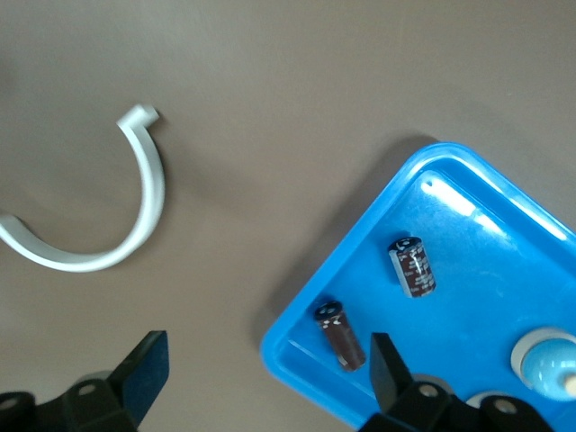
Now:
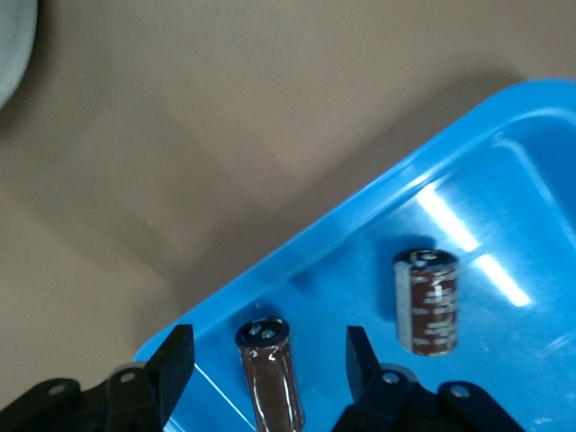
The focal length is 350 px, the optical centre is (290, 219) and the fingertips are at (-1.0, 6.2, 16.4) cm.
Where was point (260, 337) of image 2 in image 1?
[327, 313]
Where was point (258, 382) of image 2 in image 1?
[332, 338]
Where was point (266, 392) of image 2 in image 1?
[339, 343]
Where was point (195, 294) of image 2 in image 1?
[282, 302]
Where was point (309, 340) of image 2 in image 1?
[355, 307]
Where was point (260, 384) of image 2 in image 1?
[334, 339]
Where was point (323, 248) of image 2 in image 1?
[347, 255]
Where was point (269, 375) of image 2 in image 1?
[337, 333]
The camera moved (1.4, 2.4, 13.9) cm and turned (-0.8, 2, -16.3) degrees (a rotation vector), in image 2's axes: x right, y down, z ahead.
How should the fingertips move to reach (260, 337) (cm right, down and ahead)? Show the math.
Same point in image 1: (327, 313)
Lens distortion: small
Without the rotation = (327, 313) rotated by (0.8, -2, 16.3) degrees = (288, 313)
Shift in x = 288 − 260 = 28 px
Pixels from centre = 288 − 290 = -2 px
Depth = (focal length × move right − pixels from centre × move ahead) / shift = (350 × 1.4 − (-2) × 13.9) / 28 = (490 − (-27.8)) / 28 = 517.8 / 28 = 18.5 cm
Right of the camera = (x − centre x) × depth / focal length = (260 − 290) × 18.5 / 350 = -1.6 cm
Down from the camera = (y − centre y) × depth / focal length = (337 − 219) × 18.5 / 350 = 6.2 cm
Offset = (right, down, depth) − fingertips = (-1.6, 6.2, 18.5) − (-1.0, 6.2, 16.4) = (-0.6, 0.0, 2.1) cm
Between the fingers? no
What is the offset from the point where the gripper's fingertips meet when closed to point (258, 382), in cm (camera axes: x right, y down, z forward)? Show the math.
Same point in image 1: (332, 338)
Lens distortion: small
Without the rotation = (332, 338) rotated by (0.8, -2, 16.3) degrees = (286, 338)
Shift in y = 338 − 382 = -44 px
Pixels from centre = 338 − 219 = 119 px
Depth = (focal length × move down − pixels from centre × move ahead) / shift = (350 × 2.4 − 119 × 13.9) / (-44) = (840 − 1654.1) / (-44) = -814.1 / (-44) = 18.5 cm
Right of the camera = (x − centre x) × depth / focal length = (258 − 290) × 18.5 / 350 = -1.7 cm
Down from the camera = (y − centre y) × depth / focal length = (382 − 219) × 18.5 / 350 = 8.6 cm
Offset = (right, down, depth) − fingertips = (-1.7, 8.6, 18.5) − (-1.0, 6.2, 16.4) = (-0.7, 2.4, 2.1) cm
Between the fingers? no
